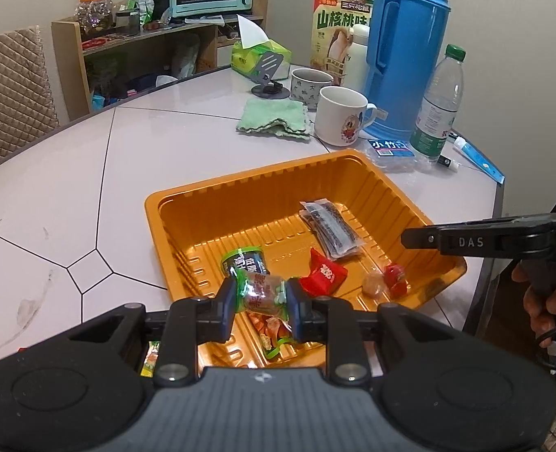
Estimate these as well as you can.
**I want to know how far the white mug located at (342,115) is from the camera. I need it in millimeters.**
456 millimeters from the camera.

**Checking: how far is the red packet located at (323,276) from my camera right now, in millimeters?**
It's about 290 millimeters away.

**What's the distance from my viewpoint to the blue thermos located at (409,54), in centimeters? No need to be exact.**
43 centimeters from the camera.

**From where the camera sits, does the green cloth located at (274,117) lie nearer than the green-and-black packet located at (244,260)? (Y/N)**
N

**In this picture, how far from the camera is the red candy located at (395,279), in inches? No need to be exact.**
It's roughly 12 inches from the lens.

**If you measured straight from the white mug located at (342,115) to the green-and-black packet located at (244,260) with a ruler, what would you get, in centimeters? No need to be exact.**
Somewhere around 29 centimeters.

